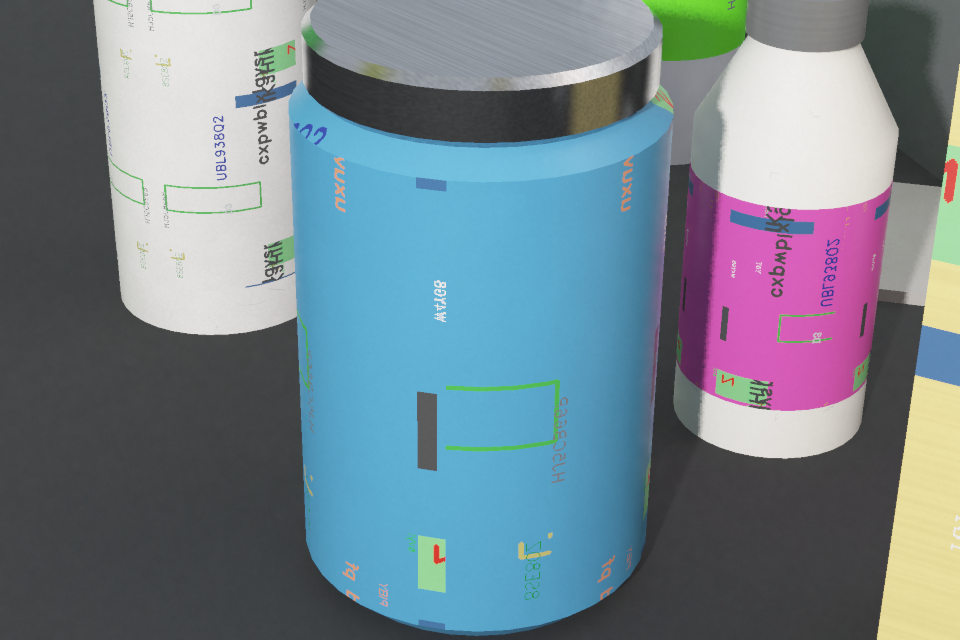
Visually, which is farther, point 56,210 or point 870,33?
point 870,33

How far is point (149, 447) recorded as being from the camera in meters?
0.50

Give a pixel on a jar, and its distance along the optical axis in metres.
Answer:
(478, 301), 0.380 metres

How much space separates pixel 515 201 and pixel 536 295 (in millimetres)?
22

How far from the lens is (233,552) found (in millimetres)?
457

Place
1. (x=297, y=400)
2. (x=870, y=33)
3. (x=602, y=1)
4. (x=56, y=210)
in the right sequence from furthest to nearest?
(x=870, y=33) > (x=56, y=210) > (x=297, y=400) > (x=602, y=1)

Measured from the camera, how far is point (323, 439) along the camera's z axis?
0.42 meters

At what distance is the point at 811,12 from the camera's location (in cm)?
44.9

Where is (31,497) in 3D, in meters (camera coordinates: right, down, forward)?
(-0.116, 0.046, 0.477)

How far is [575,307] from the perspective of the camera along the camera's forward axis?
1.267 feet

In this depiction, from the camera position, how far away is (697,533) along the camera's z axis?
0.47m

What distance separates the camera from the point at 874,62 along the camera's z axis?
2.268 ft

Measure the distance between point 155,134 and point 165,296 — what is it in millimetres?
52

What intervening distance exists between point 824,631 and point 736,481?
6.4 cm

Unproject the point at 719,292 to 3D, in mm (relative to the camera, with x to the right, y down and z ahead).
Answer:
(63, -7, 482)

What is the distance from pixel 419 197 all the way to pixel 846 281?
15.0 cm

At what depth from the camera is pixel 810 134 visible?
0.46 m
